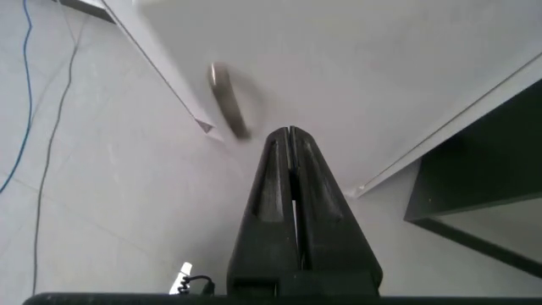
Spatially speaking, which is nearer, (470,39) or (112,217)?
(470,39)

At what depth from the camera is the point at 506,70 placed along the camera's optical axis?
0.262m

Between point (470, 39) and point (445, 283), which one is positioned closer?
point (470, 39)

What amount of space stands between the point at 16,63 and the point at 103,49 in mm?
415

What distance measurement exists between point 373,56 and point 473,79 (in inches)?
4.06

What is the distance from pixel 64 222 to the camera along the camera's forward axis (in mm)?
1049

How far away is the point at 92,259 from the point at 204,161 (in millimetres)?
533

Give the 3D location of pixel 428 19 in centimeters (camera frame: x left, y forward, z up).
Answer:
(-14.5, 25.1, 11.8)

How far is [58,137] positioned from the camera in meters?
1.136

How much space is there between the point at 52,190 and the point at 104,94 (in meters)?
0.427

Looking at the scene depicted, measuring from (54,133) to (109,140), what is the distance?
0.836 ft

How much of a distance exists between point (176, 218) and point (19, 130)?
798 millimetres

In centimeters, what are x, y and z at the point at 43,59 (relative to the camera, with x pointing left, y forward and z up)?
(100.5, 124.9, 40.1)

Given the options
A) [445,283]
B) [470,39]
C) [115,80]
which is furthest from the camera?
[115,80]

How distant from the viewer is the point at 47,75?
1.222 metres

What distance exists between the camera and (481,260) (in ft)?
2.789

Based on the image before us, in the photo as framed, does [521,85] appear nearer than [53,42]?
Yes

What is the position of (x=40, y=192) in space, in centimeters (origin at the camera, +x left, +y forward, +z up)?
(89.5, 109.1, -17.0)

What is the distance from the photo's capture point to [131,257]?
98.5 cm

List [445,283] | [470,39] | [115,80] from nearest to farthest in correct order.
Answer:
[470,39]
[445,283]
[115,80]

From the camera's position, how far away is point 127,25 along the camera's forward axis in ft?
1.641

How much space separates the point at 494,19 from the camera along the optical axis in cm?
22.9

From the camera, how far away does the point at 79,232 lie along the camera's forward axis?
1032mm
